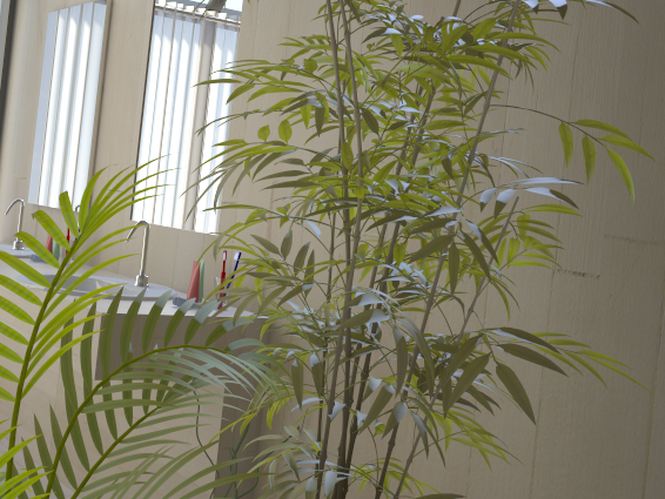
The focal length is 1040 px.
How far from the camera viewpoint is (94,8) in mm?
4162

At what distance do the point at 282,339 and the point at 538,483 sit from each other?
978 millimetres

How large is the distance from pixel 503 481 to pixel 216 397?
99cm

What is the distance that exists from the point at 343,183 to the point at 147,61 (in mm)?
2222

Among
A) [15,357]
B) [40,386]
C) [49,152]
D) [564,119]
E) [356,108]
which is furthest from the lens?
[49,152]

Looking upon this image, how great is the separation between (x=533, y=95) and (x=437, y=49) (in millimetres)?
841

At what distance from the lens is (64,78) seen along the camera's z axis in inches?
172

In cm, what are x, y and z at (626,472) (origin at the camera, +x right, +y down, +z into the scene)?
(55, 41, 201)

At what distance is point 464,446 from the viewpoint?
2.36m

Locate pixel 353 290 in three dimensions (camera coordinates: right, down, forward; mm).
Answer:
(33, 67, 1741)

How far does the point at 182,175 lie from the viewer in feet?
11.5

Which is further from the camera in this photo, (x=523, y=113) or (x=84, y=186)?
(x=84, y=186)

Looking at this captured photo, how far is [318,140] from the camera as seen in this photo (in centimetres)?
287

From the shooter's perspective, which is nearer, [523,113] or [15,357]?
[15,357]

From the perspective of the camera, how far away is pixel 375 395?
261 cm

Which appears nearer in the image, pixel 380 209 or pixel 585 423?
pixel 380 209

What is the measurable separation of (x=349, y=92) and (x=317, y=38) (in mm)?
114

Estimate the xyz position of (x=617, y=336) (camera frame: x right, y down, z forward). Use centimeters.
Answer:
(54, 16, 204)

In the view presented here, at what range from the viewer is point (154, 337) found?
9.14 ft

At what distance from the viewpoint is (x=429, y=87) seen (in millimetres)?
1713

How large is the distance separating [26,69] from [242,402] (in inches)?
101

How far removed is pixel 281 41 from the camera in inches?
120

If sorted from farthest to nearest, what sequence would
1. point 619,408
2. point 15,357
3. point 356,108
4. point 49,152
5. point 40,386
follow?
point 49,152 > point 40,386 > point 619,408 > point 356,108 > point 15,357
